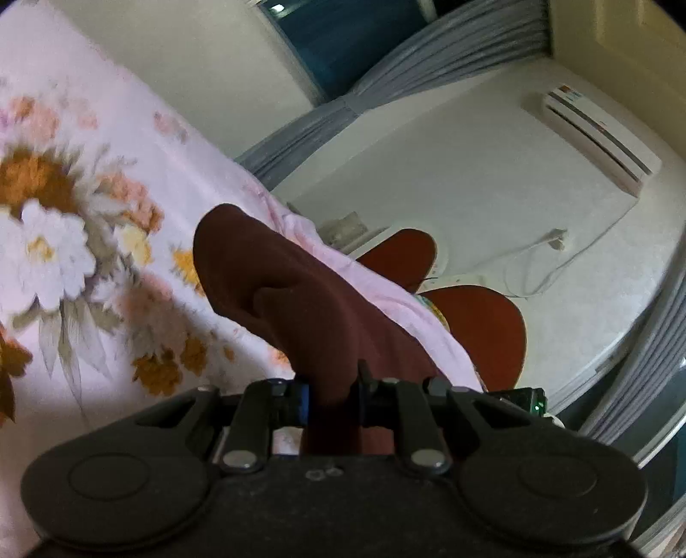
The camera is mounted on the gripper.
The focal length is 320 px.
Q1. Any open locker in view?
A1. no

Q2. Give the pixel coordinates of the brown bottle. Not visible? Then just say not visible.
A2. not visible

